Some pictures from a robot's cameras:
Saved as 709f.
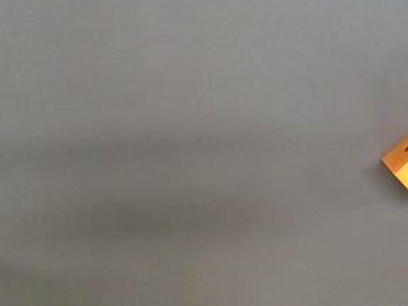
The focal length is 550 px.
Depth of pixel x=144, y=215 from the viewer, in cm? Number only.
70

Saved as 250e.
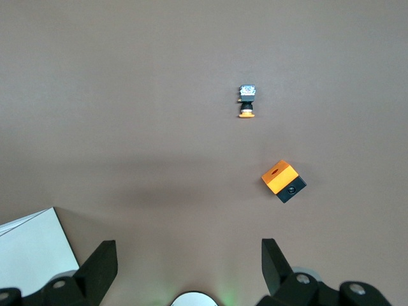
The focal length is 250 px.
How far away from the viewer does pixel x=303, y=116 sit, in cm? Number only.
63

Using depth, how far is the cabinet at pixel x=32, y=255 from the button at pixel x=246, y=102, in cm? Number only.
62

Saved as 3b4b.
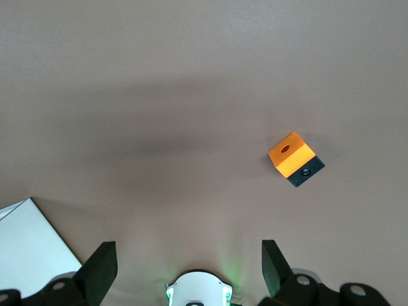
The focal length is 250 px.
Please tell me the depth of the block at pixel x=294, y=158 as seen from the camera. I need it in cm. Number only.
46

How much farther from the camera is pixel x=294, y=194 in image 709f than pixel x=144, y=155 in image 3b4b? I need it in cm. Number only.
11

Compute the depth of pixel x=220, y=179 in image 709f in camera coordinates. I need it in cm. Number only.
67

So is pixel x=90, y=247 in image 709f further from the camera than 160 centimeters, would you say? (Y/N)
N.

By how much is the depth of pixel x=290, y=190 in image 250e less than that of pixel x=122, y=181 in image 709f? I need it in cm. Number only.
11

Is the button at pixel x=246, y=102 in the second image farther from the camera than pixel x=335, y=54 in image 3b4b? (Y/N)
Y.

